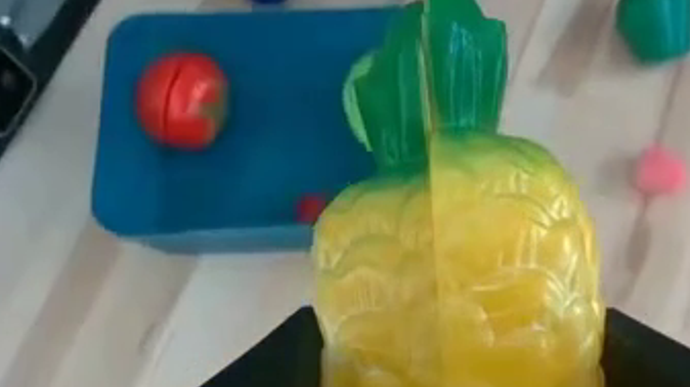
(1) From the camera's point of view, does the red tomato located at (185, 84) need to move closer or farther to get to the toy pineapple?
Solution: closer
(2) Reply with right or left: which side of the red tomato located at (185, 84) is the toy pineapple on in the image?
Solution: right
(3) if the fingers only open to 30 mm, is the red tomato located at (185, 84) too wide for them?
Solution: yes
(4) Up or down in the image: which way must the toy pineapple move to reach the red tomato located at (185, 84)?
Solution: up
